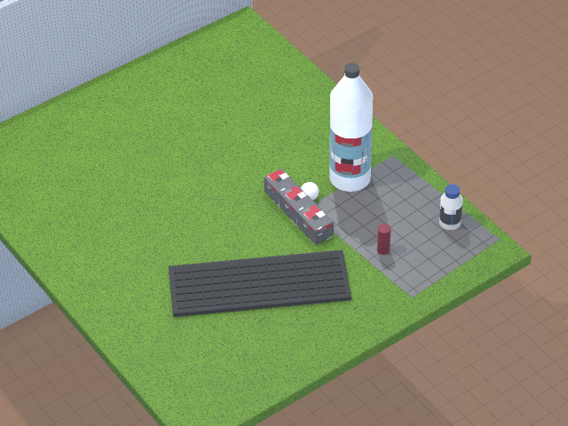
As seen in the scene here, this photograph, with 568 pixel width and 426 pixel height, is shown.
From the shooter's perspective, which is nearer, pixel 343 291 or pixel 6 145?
pixel 343 291

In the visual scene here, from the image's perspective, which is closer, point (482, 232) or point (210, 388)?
point (210, 388)

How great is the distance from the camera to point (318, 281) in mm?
3692

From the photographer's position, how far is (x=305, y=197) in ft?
12.54

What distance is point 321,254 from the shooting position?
3.75 metres

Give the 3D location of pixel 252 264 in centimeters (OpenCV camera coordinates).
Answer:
(-6.4, 10.4, 372.8)

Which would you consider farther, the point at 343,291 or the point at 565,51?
the point at 565,51

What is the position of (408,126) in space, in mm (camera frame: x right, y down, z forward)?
(338, -235, 4966)

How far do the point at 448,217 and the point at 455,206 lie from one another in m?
0.04

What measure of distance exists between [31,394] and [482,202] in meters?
1.27

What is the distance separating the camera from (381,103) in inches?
198.10

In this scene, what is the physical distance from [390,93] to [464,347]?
0.92 meters

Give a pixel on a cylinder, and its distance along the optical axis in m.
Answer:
(383,239), 3.729 m

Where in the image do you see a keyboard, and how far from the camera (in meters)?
[258, 283], 3.691 meters

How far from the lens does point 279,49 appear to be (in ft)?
13.84

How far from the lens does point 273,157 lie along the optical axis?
3.97 metres

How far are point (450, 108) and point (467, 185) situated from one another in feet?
0.98

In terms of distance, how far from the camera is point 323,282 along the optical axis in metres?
3.69

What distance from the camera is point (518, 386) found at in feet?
14.23
